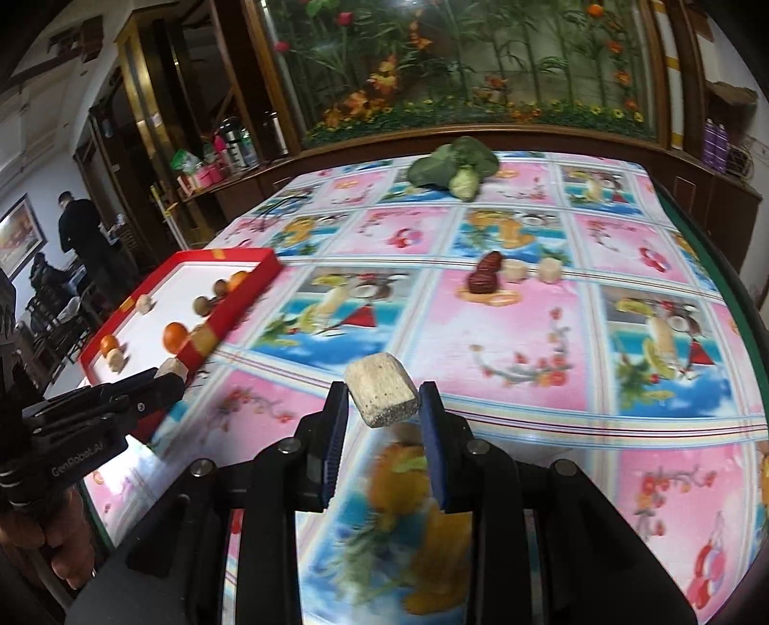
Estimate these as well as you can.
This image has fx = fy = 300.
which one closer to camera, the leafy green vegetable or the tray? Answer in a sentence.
Of the leafy green vegetable and the tray, the one in front from the camera's view is the tray.
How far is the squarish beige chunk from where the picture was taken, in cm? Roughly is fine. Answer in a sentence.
The range from the camera to the squarish beige chunk is 11 centimeters.
